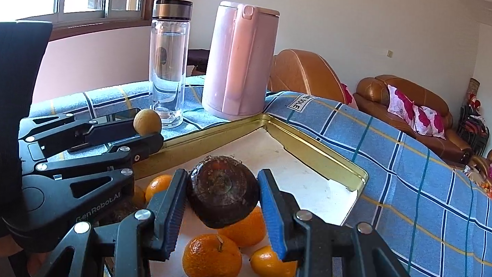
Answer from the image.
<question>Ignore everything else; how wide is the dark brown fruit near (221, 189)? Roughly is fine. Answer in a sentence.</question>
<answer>The span of the dark brown fruit near (221, 189) from edge to edge is 4 cm.</answer>
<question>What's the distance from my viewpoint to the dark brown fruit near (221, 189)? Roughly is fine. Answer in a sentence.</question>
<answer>Seen from the camera, the dark brown fruit near (221, 189) lies at a depth of 11 cm.</answer>
